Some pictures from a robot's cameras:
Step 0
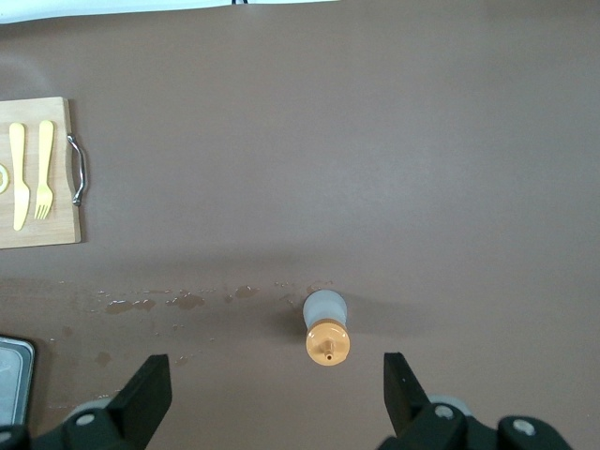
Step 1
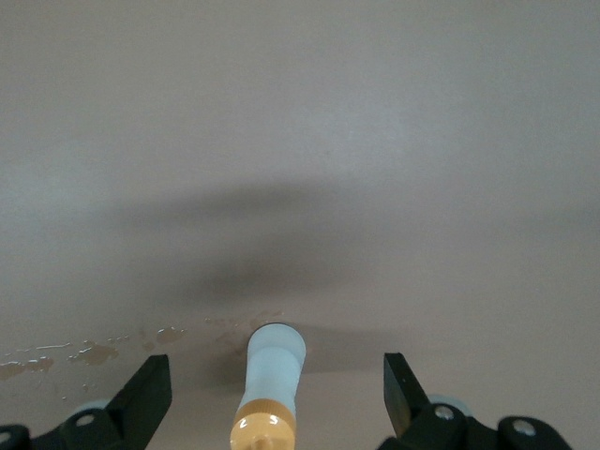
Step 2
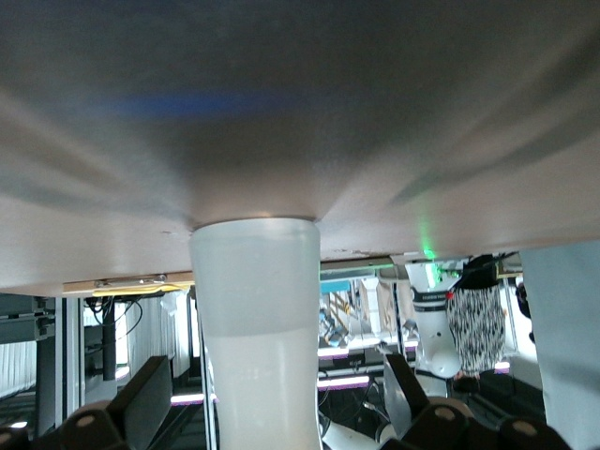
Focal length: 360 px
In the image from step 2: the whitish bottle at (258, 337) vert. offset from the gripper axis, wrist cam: 0.3 in up
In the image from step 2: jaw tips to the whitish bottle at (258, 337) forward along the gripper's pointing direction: 0.2 in
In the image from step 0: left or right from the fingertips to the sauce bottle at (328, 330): Right
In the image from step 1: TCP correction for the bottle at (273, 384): 0.6 in to the left, 4.2 in down
